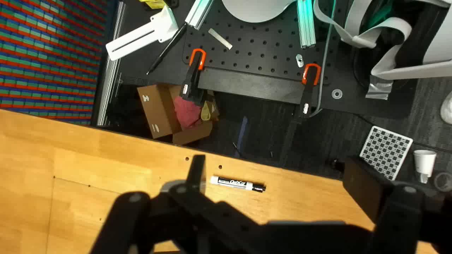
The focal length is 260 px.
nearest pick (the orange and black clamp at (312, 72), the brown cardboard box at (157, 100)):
The orange and black clamp.
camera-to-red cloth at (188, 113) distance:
157 cm.
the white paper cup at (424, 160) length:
12 cm.
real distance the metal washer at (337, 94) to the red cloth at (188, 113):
115 cm.
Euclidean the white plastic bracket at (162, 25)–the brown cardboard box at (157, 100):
93 cm.
